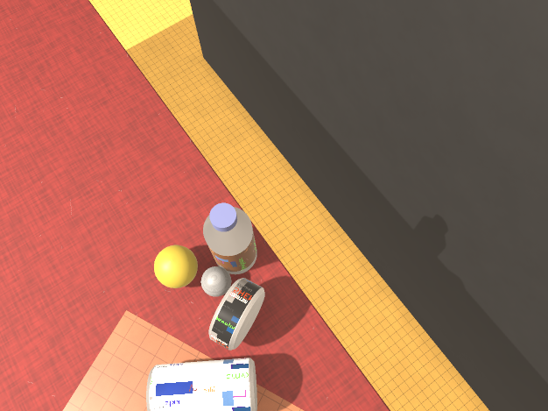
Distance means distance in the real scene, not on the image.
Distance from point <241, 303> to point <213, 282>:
71 mm
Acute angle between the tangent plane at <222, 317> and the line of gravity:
67°
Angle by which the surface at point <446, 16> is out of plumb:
0°
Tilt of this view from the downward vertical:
23°
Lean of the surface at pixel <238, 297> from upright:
73°
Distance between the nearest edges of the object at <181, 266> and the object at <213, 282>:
9 mm
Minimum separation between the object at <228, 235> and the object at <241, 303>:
20 mm
